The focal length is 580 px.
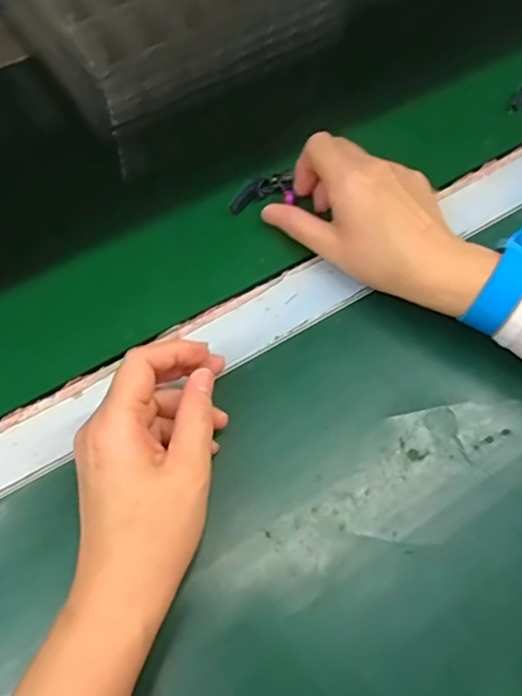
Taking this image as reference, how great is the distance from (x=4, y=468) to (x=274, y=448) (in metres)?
0.151

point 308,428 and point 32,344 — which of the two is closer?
point 308,428

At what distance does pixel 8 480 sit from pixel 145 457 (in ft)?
0.338

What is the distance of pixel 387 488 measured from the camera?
0.326 metres

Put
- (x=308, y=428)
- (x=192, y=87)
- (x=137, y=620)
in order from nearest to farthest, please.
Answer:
(x=137, y=620) → (x=308, y=428) → (x=192, y=87)

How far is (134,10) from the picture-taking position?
45.4cm

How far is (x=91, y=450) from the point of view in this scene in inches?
10.32

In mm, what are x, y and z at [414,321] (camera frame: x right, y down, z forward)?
(94, -17, 364)

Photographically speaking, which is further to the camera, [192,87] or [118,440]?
[192,87]

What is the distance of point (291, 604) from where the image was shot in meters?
0.301

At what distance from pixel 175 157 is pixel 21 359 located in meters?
0.441

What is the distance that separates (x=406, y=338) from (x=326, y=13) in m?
0.296

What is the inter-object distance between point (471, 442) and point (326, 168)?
18.5 cm

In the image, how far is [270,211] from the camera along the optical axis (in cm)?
39.0

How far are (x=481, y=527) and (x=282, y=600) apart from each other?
4.47 inches

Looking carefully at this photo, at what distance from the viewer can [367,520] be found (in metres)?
0.319

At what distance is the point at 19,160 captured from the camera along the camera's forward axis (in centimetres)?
91.4

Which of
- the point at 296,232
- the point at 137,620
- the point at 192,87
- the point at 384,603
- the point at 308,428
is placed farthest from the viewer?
the point at 192,87

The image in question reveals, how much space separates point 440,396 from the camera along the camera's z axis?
35.2 cm

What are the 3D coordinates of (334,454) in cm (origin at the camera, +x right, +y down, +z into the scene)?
(4.1, 5.9, 33.2)

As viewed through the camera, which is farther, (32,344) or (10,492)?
(32,344)

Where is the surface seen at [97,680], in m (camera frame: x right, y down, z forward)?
(-0.066, 0.133, 0.235)

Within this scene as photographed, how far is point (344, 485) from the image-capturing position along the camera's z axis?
0.326m
